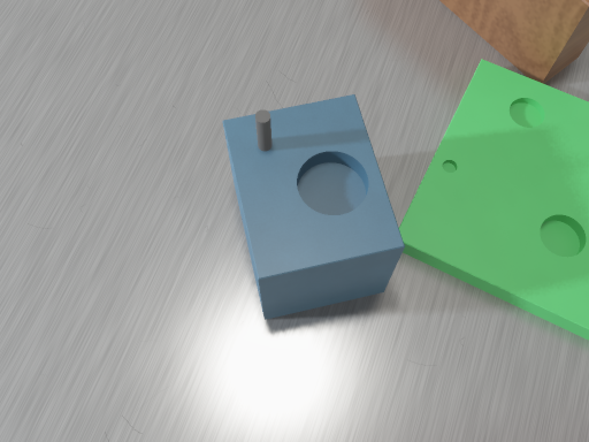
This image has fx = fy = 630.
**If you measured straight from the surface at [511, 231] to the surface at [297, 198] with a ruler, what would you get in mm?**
134 millimeters

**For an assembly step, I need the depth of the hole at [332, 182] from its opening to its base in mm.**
12 millimeters

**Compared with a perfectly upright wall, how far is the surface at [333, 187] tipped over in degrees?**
90°

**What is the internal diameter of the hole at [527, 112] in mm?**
22 millimeters

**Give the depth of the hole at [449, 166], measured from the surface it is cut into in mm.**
4 millimeters

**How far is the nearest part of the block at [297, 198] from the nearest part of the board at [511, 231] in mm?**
11 millimeters

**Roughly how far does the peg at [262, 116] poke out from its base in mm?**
26 millimeters

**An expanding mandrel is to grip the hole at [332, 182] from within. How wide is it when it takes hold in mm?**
34 millimeters

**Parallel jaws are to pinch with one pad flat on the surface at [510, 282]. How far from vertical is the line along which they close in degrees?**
0°

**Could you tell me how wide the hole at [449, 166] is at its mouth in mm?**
9 millimeters

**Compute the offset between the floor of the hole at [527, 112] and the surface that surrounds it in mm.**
6 millimeters

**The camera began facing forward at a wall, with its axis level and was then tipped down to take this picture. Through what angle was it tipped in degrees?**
67°

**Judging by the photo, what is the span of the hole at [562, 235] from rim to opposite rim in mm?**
26 millimeters

